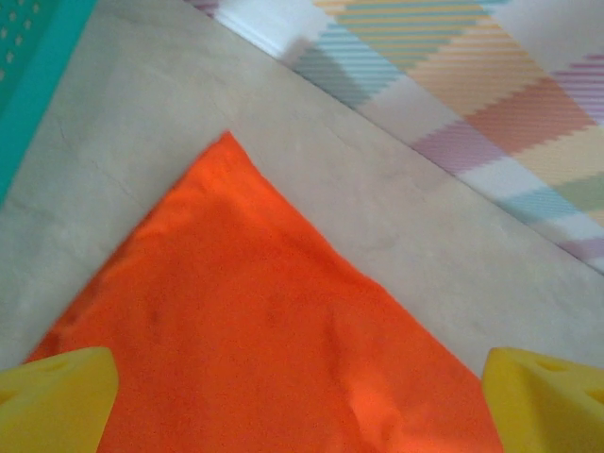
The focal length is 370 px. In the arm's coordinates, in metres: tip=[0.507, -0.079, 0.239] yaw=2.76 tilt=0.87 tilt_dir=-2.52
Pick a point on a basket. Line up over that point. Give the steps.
Basket: at (51, 40)
Spot straight below the gripper: (144, 338)
Gap right in the picture ≈ -0.072 m
Gap up in the picture ≈ 0.145 m
Picture right, in the arm's axes = (cos(yaw), sin(yaw)) = (cos(2.76), sin(2.76)) = (-0.928, 0.372)
Picture up, in the arm's axes = (-sin(yaw), cos(yaw)) = (-0.372, -0.928)
Move = gap right * picture right + gap up * picture up = -0.072 * (-0.928, 0.372) + 0.145 * (-0.372, -0.928) = (0.013, -0.161) m
Target = tip + move = (0.507, -0.079) + (0.013, -0.161) = (0.520, -0.240) m
Length of the move = sqrt(0.013^2 + (-0.161)^2) = 0.162 m
Already lined up (within 0.02 m)? 0.162 >= 0.02, so no
